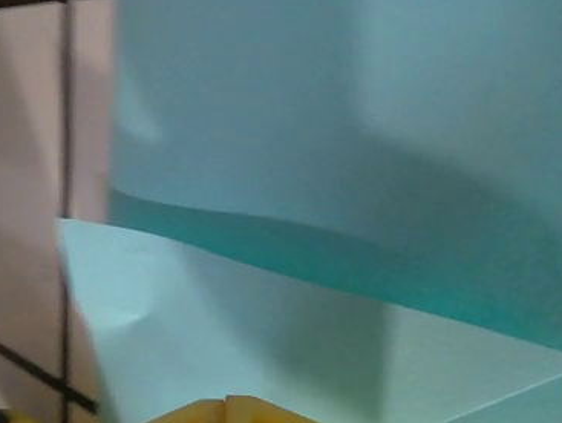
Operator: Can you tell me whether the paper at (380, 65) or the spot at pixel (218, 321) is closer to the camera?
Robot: paper at (380, 65)
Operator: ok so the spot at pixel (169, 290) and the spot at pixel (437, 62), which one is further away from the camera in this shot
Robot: spot at pixel (169, 290)
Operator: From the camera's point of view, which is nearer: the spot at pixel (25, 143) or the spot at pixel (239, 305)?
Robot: spot at pixel (239, 305)
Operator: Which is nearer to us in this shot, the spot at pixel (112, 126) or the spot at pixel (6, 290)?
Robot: spot at pixel (112, 126)
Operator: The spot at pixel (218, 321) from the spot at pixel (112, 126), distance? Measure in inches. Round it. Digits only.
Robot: 2
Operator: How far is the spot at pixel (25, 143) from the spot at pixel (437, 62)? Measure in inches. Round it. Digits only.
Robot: 4
